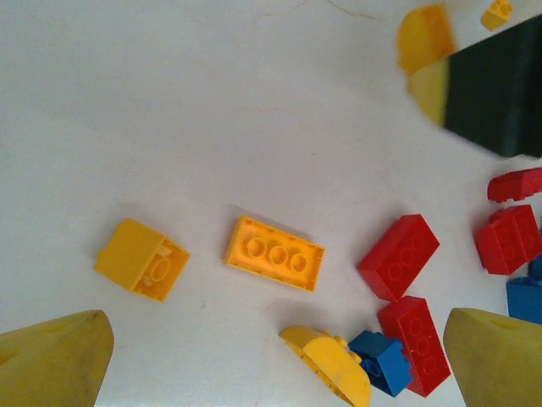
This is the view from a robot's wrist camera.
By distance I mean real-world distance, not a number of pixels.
Operator: Find the distance between pixel (412,393) and pixel (421,175). Round it. Don't use digits.
Robot: eighteen centimetres
Operator: Estimate, in the real 3D scene, the distance from pixel (334,342) to pixel (249,20). Round it. Don't use digits.
Robot: twenty-two centimetres
Operator: Estimate how far from the lens pixel (249,20) is. Round it. Don't use digits.
Robot: twenty-four centimetres
Operator: Find the depth of pixel (245,195). Round it. Don't use digits.
Robot: twenty-two centimetres
